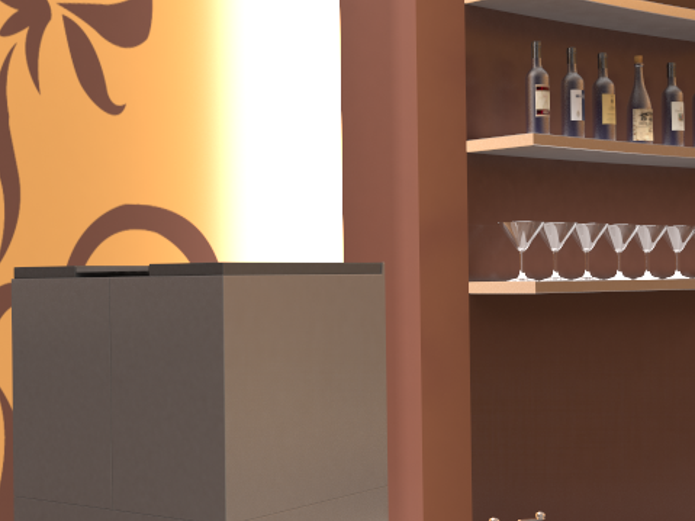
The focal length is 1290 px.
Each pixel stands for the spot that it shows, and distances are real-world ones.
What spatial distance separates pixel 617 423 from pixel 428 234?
3.14 feet

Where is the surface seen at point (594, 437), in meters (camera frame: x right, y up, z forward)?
(0.80, -0.58, 4.24)

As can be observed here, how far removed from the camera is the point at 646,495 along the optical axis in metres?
4.39

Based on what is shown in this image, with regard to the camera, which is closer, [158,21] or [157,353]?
[157,353]

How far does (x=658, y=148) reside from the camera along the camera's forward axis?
407cm

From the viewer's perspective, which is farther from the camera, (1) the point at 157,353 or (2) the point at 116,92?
(2) the point at 116,92

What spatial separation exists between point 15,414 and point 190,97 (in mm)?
2877

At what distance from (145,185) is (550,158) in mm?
1285

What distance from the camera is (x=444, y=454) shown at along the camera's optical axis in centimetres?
393

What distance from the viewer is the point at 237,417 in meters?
1.09

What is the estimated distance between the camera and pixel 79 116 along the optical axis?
3674 mm

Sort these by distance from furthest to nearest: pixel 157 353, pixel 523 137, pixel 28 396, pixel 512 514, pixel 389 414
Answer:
pixel 389 414, pixel 512 514, pixel 523 137, pixel 28 396, pixel 157 353

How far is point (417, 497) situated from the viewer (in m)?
4.92

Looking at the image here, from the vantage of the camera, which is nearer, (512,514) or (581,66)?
(512,514)

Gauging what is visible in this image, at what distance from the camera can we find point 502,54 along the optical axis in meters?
3.98

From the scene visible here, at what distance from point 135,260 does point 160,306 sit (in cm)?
275

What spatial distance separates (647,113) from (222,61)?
1.38 meters

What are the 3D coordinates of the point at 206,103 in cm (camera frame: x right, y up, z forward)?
(-45, 50, 408)

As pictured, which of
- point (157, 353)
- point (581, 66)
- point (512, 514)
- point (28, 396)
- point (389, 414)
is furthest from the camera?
point (389, 414)

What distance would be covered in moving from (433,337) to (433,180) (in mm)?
481

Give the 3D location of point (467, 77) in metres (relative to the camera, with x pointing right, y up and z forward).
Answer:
(0.36, 0.55, 3.87)

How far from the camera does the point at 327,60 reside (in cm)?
455

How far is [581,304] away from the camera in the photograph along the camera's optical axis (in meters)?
4.21
